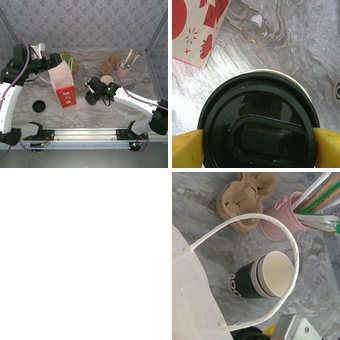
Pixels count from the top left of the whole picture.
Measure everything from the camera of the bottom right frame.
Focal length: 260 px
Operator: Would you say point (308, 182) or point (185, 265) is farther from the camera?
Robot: Point (308, 182).
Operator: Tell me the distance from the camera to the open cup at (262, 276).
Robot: 46.4cm.
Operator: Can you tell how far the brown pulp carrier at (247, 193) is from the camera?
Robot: 59.4cm.
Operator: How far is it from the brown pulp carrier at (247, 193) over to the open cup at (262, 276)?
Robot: 22.6cm.
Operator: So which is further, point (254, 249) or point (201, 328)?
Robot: Point (254, 249).
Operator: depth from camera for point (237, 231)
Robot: 61.9cm.
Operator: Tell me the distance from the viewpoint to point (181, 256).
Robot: 23.4cm.
